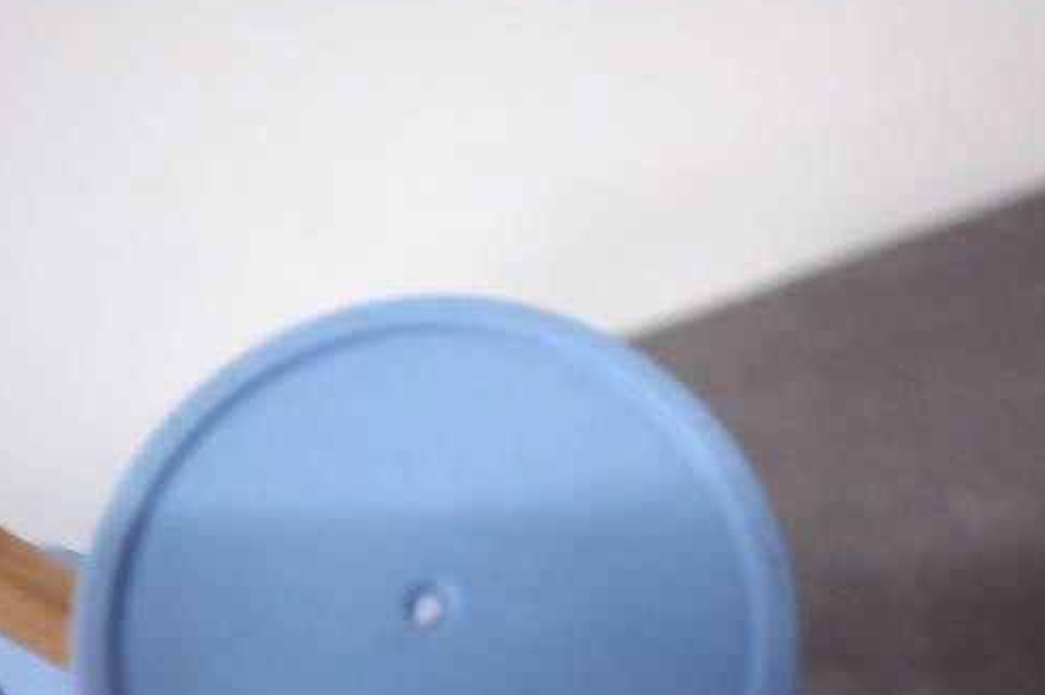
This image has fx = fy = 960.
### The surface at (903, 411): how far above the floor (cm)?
0.0

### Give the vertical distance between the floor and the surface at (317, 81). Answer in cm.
25.2

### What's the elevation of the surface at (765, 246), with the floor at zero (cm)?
2.7

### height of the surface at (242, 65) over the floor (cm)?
28.6

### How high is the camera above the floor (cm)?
35.1

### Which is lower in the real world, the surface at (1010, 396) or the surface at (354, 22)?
surface at (1010, 396)

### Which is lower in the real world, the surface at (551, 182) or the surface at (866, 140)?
surface at (866, 140)

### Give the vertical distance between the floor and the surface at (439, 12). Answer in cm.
24.1

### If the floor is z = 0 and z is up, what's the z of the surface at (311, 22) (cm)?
27.8

